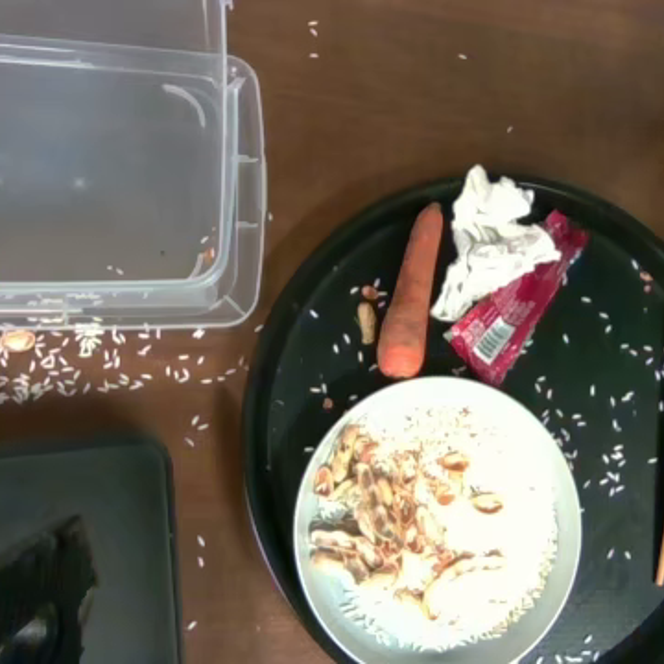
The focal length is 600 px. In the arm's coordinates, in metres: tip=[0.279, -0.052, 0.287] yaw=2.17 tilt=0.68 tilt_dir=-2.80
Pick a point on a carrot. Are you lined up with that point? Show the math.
Carrot: pixel (403, 329)
Where the gripper would land if it went straight down: (292, 476)
Error right in the picture ≈ 0.065 m
Error up in the picture ≈ 0.093 m
Picture right, in the arm's axes = (cos(yaw), sin(yaw)) = (cos(2.17), sin(2.17)) = (-0.564, 0.826)
Picture up, in the arm's axes = (-sin(yaw), cos(yaw)) = (-0.826, -0.564)
Move = error right × picture right + error up × picture up = 0.065 × (-0.564, 0.826) + 0.093 × (-0.826, -0.564) = (-0.113, 0.001) m
Target = tip + move = (0.279, -0.052) + (-0.113, 0.001) = (0.166, -0.051) m
Length of the move = √((-0.113)² + 0.001²) = 0.113 m
Lined up (within 0.02 m)? 0.113 ≥ 0.02, so no
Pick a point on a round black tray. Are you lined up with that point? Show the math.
Round black tray: pixel (620, 620)
Where the gripper would land if it went straight down: (292, 476)
Error right in the picture ≈ 0.227 m
Error up in the picture ≈ -0.097 m
Picture right, in the arm's axes = (cos(yaw), sin(yaw)) = (cos(2.17), sin(2.17)) = (-0.564, 0.826)
Picture up, in the arm's axes = (-sin(yaw), cos(yaw)) = (-0.826, -0.564)
Move = error right × picture right + error up × picture up = 0.227 × (-0.564, 0.826) + (-0.097) × (-0.826, -0.564) = (-0.048, 0.242) m
Target = tip + move = (0.279, -0.052) + (-0.048, 0.242) = (0.231, 0.190) m
Length of the move = √((-0.048)² + 0.242²) = 0.247 m
Lined up (within 0.02 m)? 0.247 ≥ 0.02, so no
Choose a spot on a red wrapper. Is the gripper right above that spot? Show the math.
Red wrapper: pixel (489, 334)
Where the gripper would land if it went straight down: (292, 476)
Error right in the picture ≈ 0.130 m
Error up in the picture ≈ 0.096 m
Picture right, in the arm's axes = (cos(yaw), sin(yaw)) = (cos(2.17), sin(2.17)) = (-0.564, 0.826)
Picture up, in the arm's axes = (-sin(yaw), cos(yaw)) = (-0.826, -0.564)
Move = error right × picture right + error up × picture up = 0.130 × (-0.564, 0.826) + 0.096 × (-0.826, -0.564) = (-0.153, 0.053) m
Target = tip + move = (0.279, -0.052) + (-0.153, 0.053) = (0.126, 0.001) m
Length of the move = √((-0.153)² + 0.053²) = 0.162 m
Lined up (within 0.02 m)? 0.162 ≥ 0.02, so no
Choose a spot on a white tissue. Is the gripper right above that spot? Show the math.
White tissue: pixel (506, 248)
Where the gripper would land if it went straight down: (292, 476)
Error right in the picture ≈ 0.135 m
Error up in the picture ≈ 0.152 m
Picture right, in the arm's axes = (cos(yaw), sin(yaw)) = (cos(2.17), sin(2.17)) = (-0.564, 0.826)
Picture up, in the arm's axes = (-sin(yaw), cos(yaw)) = (-0.826, -0.564)
Move = error right × picture right + error up × picture up = 0.135 × (-0.564, 0.826) + 0.152 × (-0.826, -0.564) = (-0.202, 0.026) m
Target = tip + move = (0.279, -0.052) + (-0.202, 0.026) = (0.077, -0.026) m
Length of the move = √((-0.202)² + 0.026²) = 0.204 m
Lined up (within 0.02 m)? 0.204 ≥ 0.02, so no
